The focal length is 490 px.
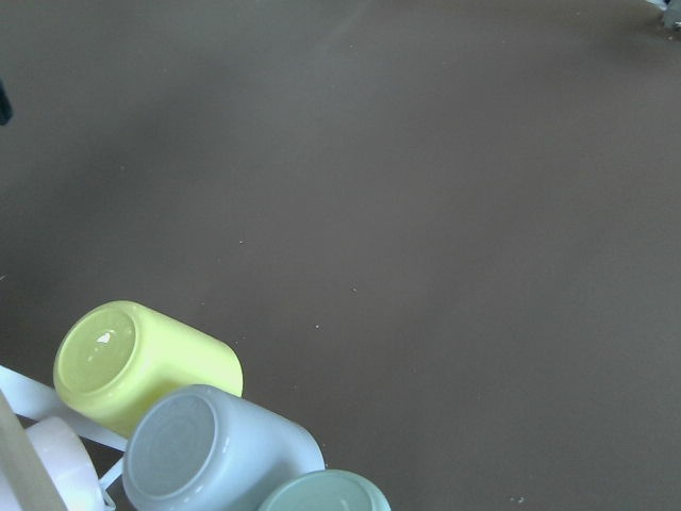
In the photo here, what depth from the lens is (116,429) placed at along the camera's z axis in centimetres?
24.5

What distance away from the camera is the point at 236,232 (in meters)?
0.473

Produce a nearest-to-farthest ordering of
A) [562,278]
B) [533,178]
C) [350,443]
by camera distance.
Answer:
1. [350,443]
2. [562,278]
3. [533,178]

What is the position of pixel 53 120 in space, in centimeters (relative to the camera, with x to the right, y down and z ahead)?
(-36.5, -16.9, 62.2)

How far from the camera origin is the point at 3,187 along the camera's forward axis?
0.573 metres

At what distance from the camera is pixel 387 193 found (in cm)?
46.4

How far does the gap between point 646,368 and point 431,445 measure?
16.0 centimetres

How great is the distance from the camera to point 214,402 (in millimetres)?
221

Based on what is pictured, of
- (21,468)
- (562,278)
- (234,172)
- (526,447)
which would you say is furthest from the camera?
(234,172)

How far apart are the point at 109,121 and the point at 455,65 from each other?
0.415 m

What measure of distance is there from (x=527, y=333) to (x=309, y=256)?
193 millimetres

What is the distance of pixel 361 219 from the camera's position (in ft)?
1.488

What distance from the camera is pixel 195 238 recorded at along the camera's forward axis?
1.571ft

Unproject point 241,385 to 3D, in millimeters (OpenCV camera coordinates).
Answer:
(-63, 82, 306)

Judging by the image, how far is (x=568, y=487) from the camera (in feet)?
1.036

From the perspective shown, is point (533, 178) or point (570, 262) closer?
point (570, 262)

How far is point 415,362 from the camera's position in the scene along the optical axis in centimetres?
37.6

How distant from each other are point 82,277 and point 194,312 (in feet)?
0.437

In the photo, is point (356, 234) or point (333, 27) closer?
point (356, 234)

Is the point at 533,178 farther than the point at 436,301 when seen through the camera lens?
Yes

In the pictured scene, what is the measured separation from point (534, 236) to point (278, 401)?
0.248 meters

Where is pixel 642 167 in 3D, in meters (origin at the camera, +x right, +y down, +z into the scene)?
(0.261, -0.075, 0.426)

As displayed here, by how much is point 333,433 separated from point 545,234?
0.235 m
